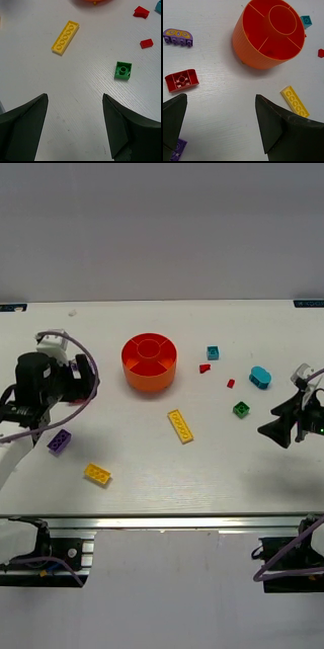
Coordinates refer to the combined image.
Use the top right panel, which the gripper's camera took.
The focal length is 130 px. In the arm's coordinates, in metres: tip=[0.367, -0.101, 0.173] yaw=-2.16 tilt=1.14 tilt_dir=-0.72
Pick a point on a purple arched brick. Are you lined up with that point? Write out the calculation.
Purple arched brick: at (178, 37)
Going straight down, the gripper lands at: (204, 104)
Gap right in the image ≈ -0.066 m
Gap up in the image ≈ 0.140 m
Image right, in the arm's axes = (cos(yaw), sin(yaw)) = (cos(-2.16), sin(-2.16)) = (-0.556, -0.831)
Image up, in the arm's axes = (-sin(yaw), cos(yaw)) = (0.831, -0.556)
Move = gap right × image right + gap up × image up = -0.066 × (-0.556, -0.831) + 0.140 × (0.831, -0.556) = (0.153, -0.023) m
Goal = tip + move = (0.367, -0.101) + (0.153, -0.023) = (0.520, -0.124) m
Length of the move = √(0.153² + (-0.023)²) = 0.155 m
Lined up (within 0.02 m)? 0.155 ≥ 0.02, so no
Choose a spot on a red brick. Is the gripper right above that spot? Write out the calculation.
Red brick: at (181, 81)
Going straight down, the gripper lands at: (204, 104)
Gap right in the image ≈ -0.052 m
Gap up in the image ≈ 0.045 m
Image right, in the arm's axes = (cos(yaw), sin(yaw)) = (cos(-2.16), sin(-2.16)) = (-0.556, -0.831)
Image up, in the arm's axes = (-sin(yaw), cos(yaw)) = (0.831, -0.556)
Move = gap right × image right + gap up × image up = -0.052 × (-0.556, -0.831) + 0.045 × (0.831, -0.556) = (0.066, 0.018) m
Goal = tip + move = (0.367, -0.101) + (0.066, 0.018) = (0.433, -0.083) m
Length of the move = √(0.066² + 0.018²) = 0.068 m
Lined up (within 0.02 m)? 0.068 ≥ 0.02, so no
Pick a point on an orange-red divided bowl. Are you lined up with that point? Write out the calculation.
Orange-red divided bowl: at (269, 33)
Going straight down, the gripper lands at: (204, 104)
Gap right in the image ≈ 0.108 m
Gap up in the image ≈ 0.132 m
Image right, in the arm's axes = (cos(yaw), sin(yaw)) = (cos(-2.16), sin(-2.16)) = (-0.556, -0.831)
Image up, in the arm's axes = (-sin(yaw), cos(yaw)) = (0.831, -0.556)
Move = gap right × image right + gap up × image up = 0.108 × (-0.556, -0.831) + 0.132 × (0.831, -0.556) = (0.050, -0.163) m
Goal = tip + move = (0.367, -0.101) + (0.050, -0.163) = (0.417, -0.264) m
Length of the move = √(0.050² + (-0.163)²) = 0.170 m
Lined up (within 0.02 m)? 0.170 ≥ 0.02, so no
